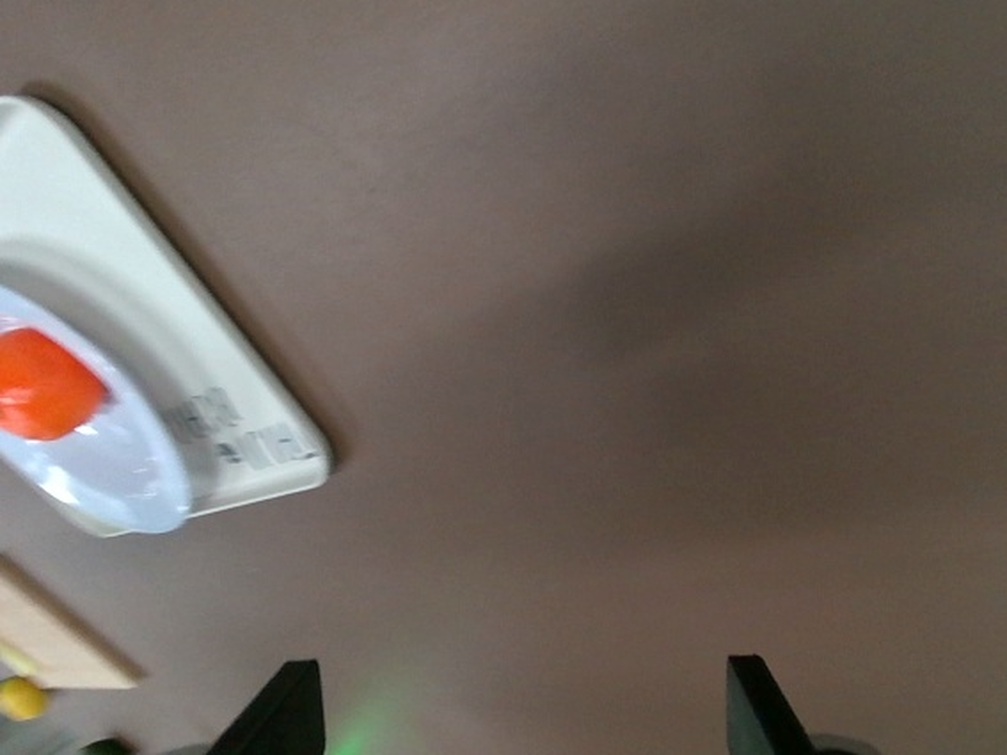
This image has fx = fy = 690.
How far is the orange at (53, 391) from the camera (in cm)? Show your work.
Actual span ≈ 6.8 cm
Opposite edges: (53, 341), (53, 439)
Span in the image = 439 - 341 = 98 px
Depth = focal length · actual span / span in the image = 690 · 6.8 / 98 = 47.9 cm
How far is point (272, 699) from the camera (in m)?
0.128
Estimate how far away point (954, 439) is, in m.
0.282
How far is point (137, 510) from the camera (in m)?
0.586
